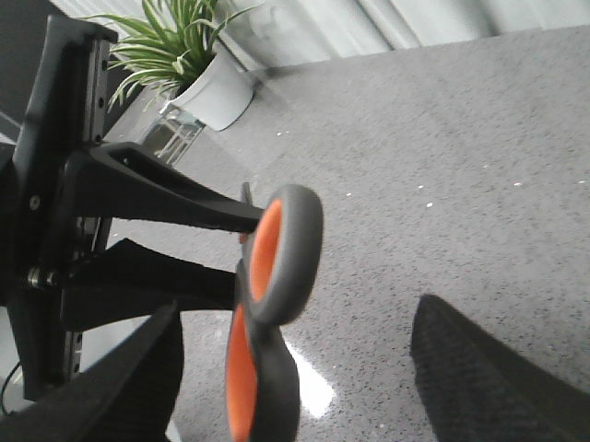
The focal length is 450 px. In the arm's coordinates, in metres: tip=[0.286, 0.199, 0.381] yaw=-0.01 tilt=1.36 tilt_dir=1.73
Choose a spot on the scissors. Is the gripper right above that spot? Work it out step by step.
Scissors: pixel (277, 266)
Spot straight below the gripper: (301, 333)
Error right in the picture ≈ 0.006 m, ignoring height (the point only appears left of the landing spot because of the viewpoint)
Error up in the picture ≈ 0.008 m
Picture right, in the arm's axes = (cos(yaw), sin(yaw)) = (cos(-0.01), sin(-0.01)) = (1.000, -0.010)
Picture up, in the arm's axes = (-sin(yaw), cos(yaw)) = (0.010, 1.000)
Move = error right × picture right + error up × picture up = 0.006 × (1.000, -0.010) + 0.008 × (0.010, 1.000) = (0.006, 0.008) m
Target = tip + move = (0.286, 0.199) + (0.006, 0.008) = (0.292, 0.207) m
Length of the move = √(0.006² + 0.008²) = 0.010 m
Lined up (within 0.02 m)? 0.010 < 0.02, so yes
